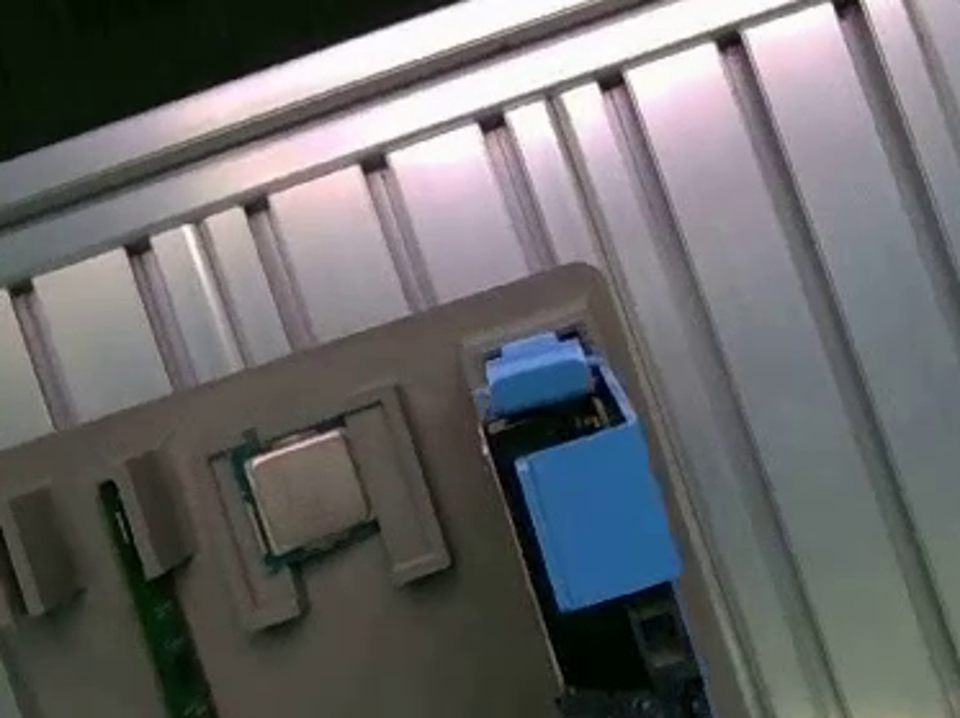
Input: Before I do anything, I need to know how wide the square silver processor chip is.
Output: about 3.1 centimeters
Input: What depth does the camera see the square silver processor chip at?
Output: about 30.4 centimeters
